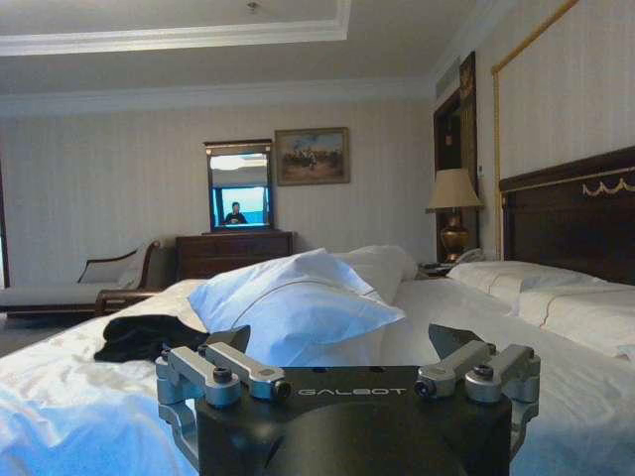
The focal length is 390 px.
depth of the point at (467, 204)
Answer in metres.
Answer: 2.85
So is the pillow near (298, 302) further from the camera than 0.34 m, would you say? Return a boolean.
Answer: True
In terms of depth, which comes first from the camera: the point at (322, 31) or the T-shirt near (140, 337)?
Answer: T-shirt near (140, 337)
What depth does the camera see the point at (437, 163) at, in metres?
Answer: 4.14
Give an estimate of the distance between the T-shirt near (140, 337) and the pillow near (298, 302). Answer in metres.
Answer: 0.52
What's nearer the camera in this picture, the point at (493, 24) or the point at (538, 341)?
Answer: point at (538, 341)
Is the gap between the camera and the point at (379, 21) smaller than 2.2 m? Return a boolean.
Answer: False
